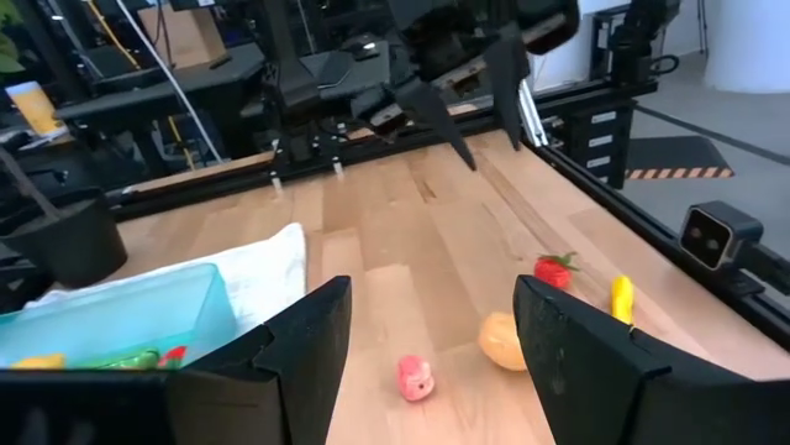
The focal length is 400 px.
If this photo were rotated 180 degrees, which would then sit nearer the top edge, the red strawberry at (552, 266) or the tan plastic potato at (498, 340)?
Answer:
the tan plastic potato
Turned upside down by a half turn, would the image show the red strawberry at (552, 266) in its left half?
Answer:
yes
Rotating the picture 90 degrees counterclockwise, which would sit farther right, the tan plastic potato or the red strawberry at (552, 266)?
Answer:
the tan plastic potato
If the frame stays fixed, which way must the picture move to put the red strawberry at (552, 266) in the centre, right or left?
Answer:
left
